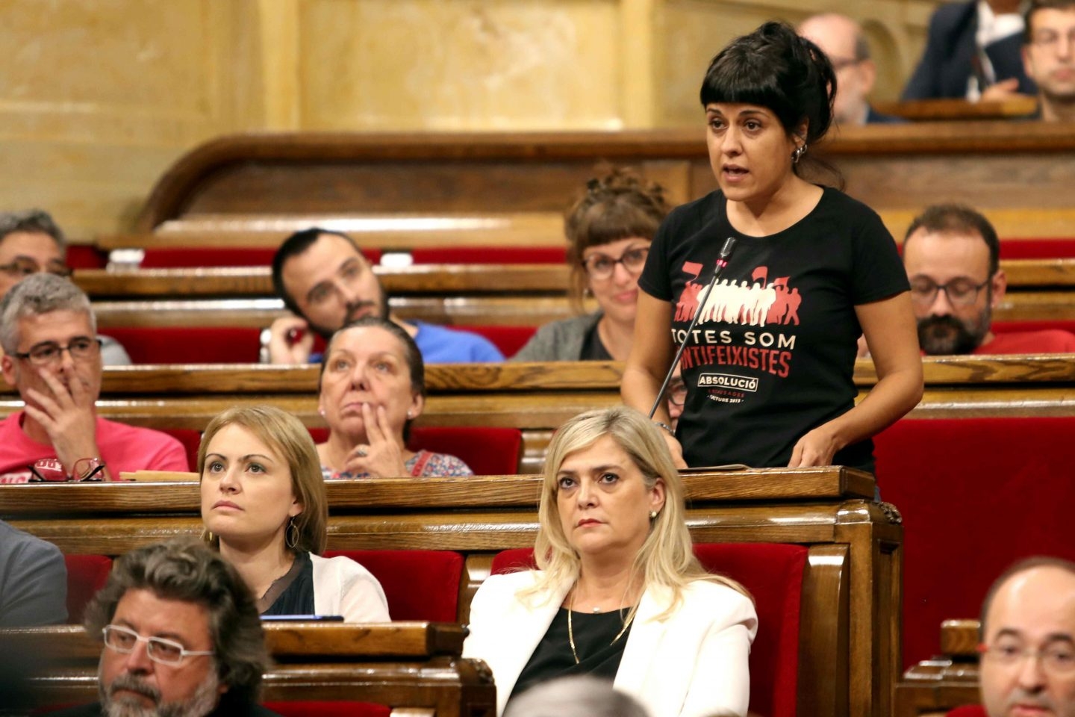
How far from the microphone at 694,320 is the black t-shirt with red graphic at 770,323, in centimetres? Answer: Straight line: 11cm.
How far from the surface at 621,574 is the eyeglasses at 151,645, in centimetres? Answer: Straight line: 77cm.
How far from the gold necklace at 573,632 is the surface at 770,574, in centimetres? Answer: Straight line: 29cm.
